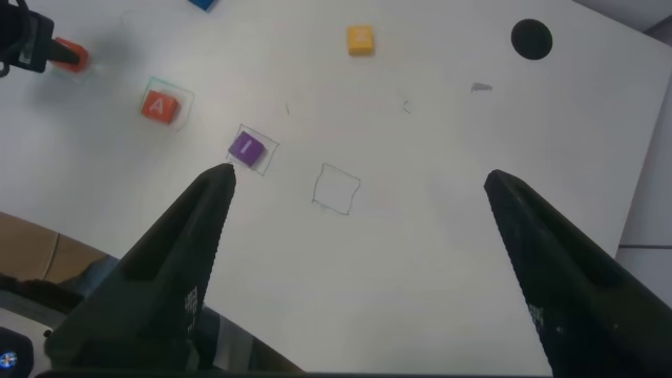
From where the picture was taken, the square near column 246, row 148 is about 15.5 inches away.
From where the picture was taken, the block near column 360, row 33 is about 16.6 inches away.
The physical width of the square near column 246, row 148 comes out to 1.3 inches.
